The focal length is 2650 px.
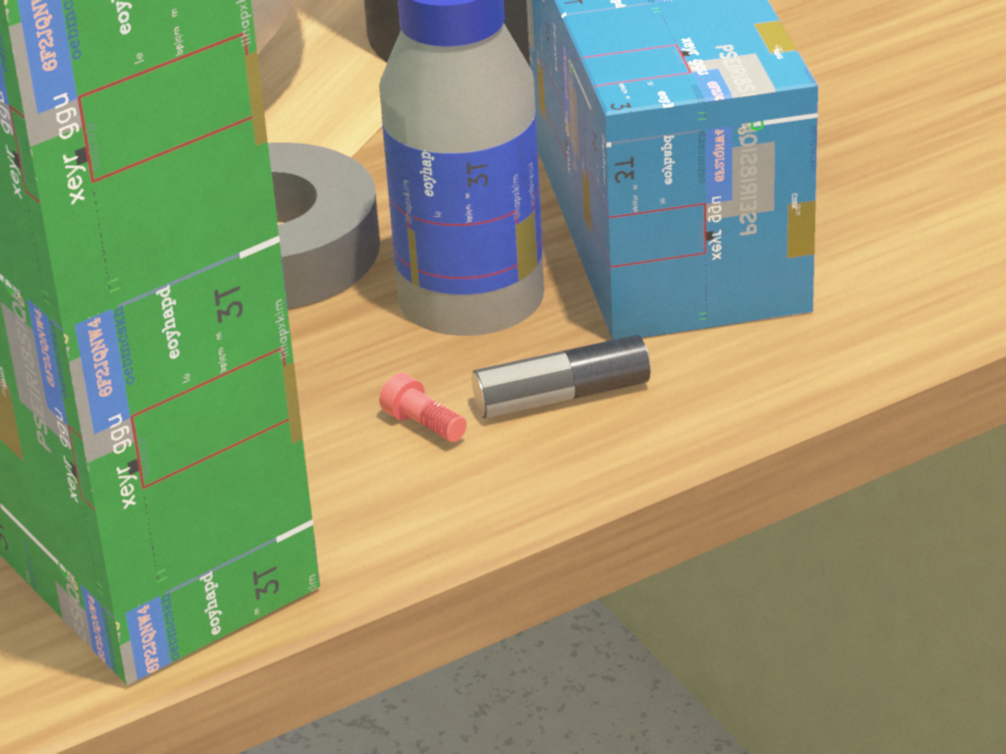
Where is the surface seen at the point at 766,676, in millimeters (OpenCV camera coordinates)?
(184, 209, 1841)

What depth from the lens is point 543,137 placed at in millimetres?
860

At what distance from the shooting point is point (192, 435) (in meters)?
0.65

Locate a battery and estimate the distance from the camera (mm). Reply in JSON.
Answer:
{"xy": [561, 376], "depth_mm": 755}

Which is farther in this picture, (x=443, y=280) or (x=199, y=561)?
(x=443, y=280)

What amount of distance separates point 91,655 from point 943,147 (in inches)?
13.51

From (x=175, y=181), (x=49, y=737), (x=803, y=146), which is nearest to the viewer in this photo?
(x=175, y=181)

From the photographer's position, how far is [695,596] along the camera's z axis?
189.9cm

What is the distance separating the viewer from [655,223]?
76.4cm

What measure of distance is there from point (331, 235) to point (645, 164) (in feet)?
0.36

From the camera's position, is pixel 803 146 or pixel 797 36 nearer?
pixel 803 146

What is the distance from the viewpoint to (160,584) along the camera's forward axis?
26.12 inches

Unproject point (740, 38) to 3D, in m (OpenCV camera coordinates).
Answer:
(0.069, -0.099, 0.770)

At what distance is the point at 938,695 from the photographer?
1.64 m

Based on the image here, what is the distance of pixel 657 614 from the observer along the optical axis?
196.6cm

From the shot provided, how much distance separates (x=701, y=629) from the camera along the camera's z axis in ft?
6.26

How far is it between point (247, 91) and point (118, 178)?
3.7 cm

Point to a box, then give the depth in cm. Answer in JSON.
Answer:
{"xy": [679, 157], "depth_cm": 75.3}

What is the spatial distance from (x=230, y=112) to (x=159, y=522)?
109 millimetres
